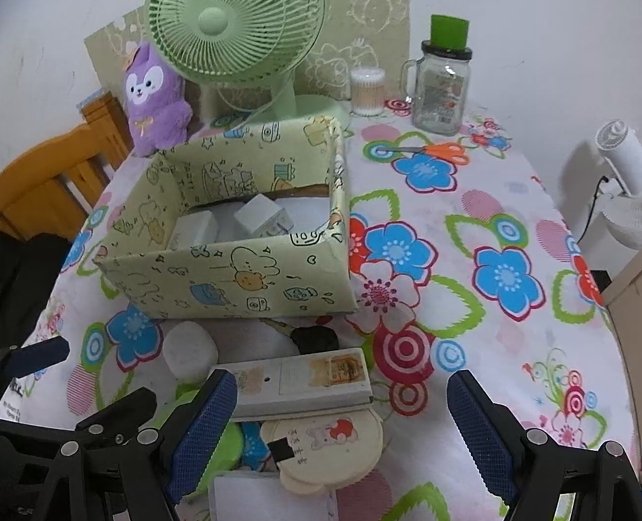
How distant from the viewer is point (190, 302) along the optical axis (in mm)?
227

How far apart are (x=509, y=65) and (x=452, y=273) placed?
1.555ft

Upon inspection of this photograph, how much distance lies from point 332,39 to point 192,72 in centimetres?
25.4

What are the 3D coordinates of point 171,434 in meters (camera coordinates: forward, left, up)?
(0.069, 0.044, -0.048)

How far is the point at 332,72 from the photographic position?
1.531 ft

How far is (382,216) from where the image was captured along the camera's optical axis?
1.024 feet

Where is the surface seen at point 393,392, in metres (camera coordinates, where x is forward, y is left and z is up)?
(0.204, -0.053, -0.097)

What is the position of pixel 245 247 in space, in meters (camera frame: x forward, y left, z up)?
(0.174, 0.044, 0.008)

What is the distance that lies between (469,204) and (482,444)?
0.972 ft

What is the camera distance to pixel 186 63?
0.909ft

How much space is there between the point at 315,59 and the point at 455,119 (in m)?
0.261

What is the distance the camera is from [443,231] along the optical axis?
291mm

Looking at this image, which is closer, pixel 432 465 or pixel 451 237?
pixel 432 465

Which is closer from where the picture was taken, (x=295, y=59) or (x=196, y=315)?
(x=196, y=315)

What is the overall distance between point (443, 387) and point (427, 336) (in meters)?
0.043

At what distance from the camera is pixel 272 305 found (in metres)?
0.227

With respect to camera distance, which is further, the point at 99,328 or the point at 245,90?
the point at 245,90

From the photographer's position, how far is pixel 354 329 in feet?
0.786

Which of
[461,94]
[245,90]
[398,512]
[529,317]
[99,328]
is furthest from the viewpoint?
[245,90]

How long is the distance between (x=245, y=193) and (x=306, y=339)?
0.575ft

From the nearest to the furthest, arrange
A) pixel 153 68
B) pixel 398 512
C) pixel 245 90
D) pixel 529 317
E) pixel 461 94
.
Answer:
pixel 398 512 < pixel 529 317 < pixel 461 94 < pixel 153 68 < pixel 245 90

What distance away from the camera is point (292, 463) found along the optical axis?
15.2cm

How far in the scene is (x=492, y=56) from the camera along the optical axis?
396 mm
